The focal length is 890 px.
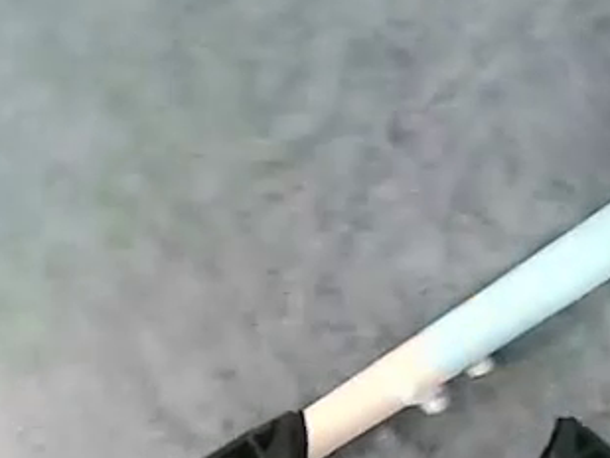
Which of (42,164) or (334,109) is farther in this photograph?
(42,164)

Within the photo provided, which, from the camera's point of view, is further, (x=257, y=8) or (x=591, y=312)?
(x=257, y=8)

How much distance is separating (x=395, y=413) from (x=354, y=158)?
66mm

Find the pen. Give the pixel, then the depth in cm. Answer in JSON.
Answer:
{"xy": [520, 301], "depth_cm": 18.3}

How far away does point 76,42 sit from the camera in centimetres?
31.3

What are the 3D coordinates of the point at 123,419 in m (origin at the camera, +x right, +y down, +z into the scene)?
(-0.058, 0.062, 0.289)

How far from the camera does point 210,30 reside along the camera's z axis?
10.62 inches

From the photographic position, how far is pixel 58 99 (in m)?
0.320

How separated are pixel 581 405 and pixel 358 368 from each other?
0.062 m

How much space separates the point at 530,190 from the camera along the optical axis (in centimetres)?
19.3

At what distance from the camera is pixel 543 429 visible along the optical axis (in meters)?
0.185

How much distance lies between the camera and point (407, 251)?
21.5 cm

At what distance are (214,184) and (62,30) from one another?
0.094 metres

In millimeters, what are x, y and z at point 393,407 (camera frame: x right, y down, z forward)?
(21, 42, 206)

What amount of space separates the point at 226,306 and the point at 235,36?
7.7 cm

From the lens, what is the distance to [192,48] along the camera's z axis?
27.5 centimetres

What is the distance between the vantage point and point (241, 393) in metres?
0.253
